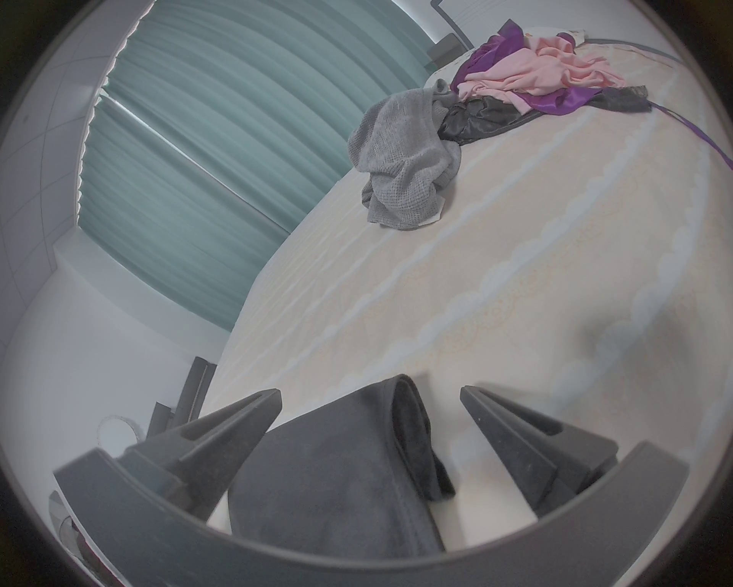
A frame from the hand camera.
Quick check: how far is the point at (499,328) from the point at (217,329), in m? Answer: 2.791 m
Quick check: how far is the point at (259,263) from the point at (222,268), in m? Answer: 0.402 m
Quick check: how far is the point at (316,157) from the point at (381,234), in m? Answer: 1.250 m
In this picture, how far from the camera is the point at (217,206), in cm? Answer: 123.8 cm
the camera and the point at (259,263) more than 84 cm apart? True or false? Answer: true
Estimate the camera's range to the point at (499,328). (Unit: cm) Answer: 10.0 cm
